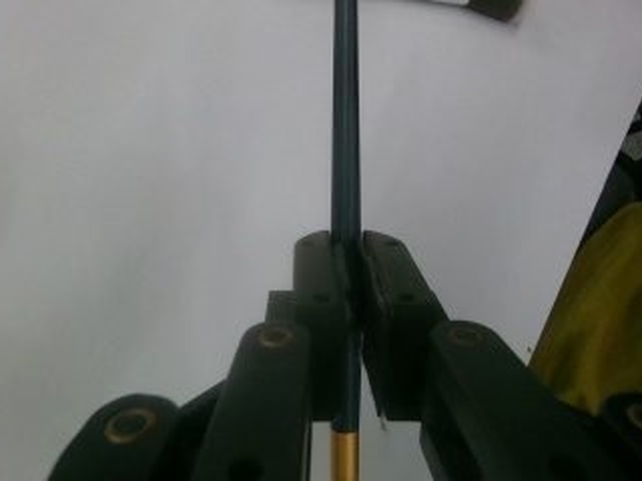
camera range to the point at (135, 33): 8 inches
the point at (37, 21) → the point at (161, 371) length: 7 inches
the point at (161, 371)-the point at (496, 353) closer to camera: the point at (496, 353)
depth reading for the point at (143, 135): 8 inches
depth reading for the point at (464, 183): 9 inches
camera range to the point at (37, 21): 8 inches
